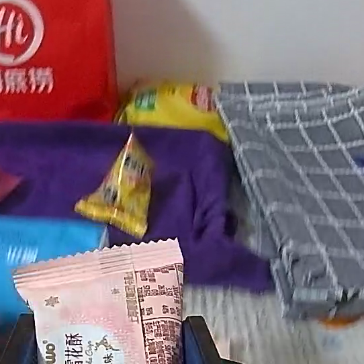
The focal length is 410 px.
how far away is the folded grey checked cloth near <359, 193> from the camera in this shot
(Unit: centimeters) 40.3 cm
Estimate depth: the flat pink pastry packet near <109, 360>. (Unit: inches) 3.9 in
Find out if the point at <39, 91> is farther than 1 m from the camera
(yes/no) no
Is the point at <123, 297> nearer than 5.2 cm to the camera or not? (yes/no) no
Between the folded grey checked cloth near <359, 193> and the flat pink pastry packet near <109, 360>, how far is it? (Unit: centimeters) 36.8 cm
